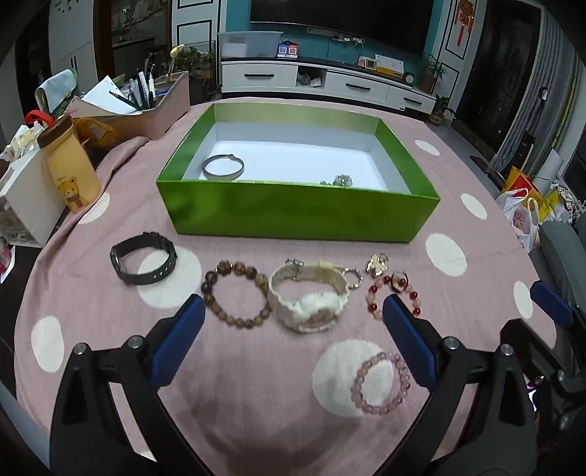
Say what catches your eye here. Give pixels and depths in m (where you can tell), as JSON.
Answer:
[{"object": "thin metal bangle", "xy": [223, 167]}, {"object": "chunky cream watch", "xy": [311, 300], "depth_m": 0.154}, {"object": "red bead bracelet", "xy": [414, 295]}, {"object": "matte black band", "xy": [143, 263]}, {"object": "round brown wooden-bead bracelet", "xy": [236, 294]}, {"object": "glossy green box", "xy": [299, 216], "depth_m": 0.207}]

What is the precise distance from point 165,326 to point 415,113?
8.550 feet

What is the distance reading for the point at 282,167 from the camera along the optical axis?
0.31m

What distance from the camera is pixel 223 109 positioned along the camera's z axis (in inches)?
11.94

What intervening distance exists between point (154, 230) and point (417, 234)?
32.4 cm

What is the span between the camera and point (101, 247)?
0.644 feet

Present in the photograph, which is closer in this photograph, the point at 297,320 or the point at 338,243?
the point at 297,320

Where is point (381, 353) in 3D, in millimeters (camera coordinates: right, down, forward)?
(77, 106, 166)

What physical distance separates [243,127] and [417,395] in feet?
1.37

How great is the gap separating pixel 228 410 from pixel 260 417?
0.03 meters

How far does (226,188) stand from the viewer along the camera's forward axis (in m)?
0.18

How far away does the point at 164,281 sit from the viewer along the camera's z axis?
18.8cm

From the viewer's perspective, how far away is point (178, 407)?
0.390ft

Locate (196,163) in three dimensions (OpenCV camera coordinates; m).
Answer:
(-0.126, -0.090, 0.266)

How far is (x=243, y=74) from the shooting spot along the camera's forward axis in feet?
4.66

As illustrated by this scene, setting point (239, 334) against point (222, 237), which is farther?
point (222, 237)

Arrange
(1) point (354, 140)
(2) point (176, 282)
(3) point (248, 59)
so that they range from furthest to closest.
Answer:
1. (3) point (248, 59)
2. (1) point (354, 140)
3. (2) point (176, 282)

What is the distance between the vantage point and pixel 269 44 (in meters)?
1.28
